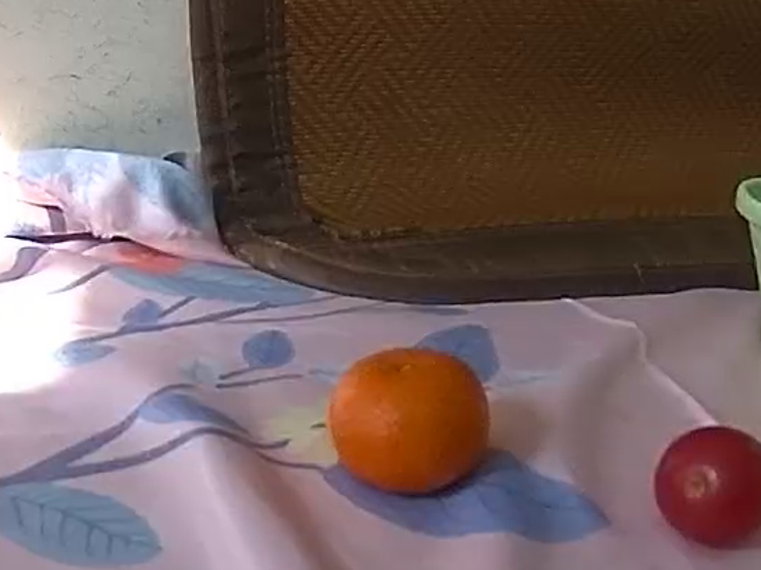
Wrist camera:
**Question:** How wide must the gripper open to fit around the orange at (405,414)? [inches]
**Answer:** ~1.5 inches

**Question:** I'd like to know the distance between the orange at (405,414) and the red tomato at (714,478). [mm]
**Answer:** ~73 millimetres

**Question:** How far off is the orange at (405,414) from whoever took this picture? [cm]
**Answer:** ~23.5 centimetres

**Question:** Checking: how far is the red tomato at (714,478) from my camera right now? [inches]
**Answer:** ~8.8 inches

